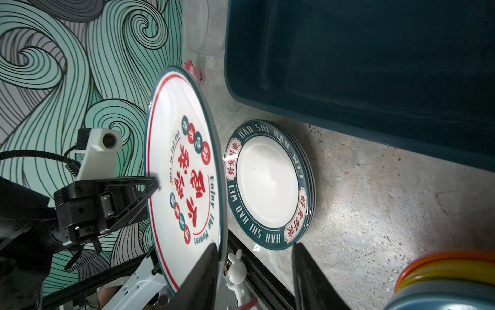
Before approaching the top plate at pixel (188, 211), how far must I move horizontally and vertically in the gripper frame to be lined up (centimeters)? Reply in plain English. Move the gripper 6.4 cm left and 4.0 cm down.
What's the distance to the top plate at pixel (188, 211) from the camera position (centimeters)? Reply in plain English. Estimated at 17.4 cm.
